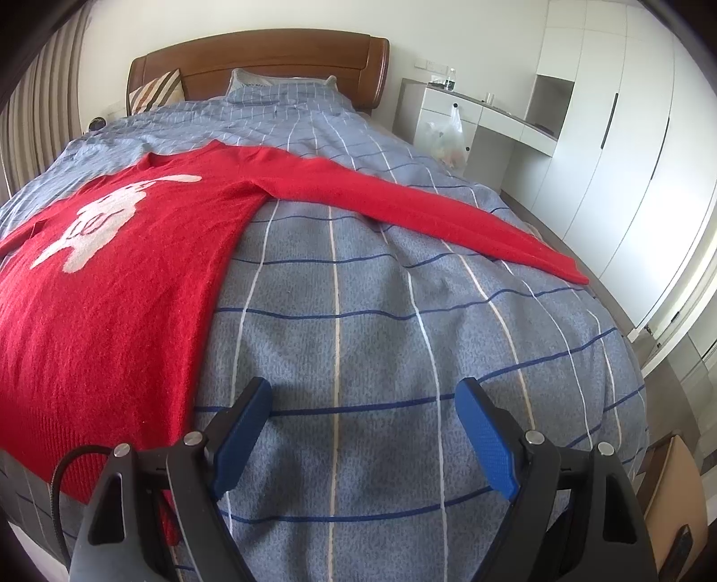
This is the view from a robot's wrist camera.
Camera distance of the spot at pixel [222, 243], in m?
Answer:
0.160
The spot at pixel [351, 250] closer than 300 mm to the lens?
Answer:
Yes
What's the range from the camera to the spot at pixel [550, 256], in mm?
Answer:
214
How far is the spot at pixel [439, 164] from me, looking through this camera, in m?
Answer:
0.360
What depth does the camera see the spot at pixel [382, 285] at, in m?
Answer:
0.161
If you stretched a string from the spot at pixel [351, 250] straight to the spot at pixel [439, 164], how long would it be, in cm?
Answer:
27.5
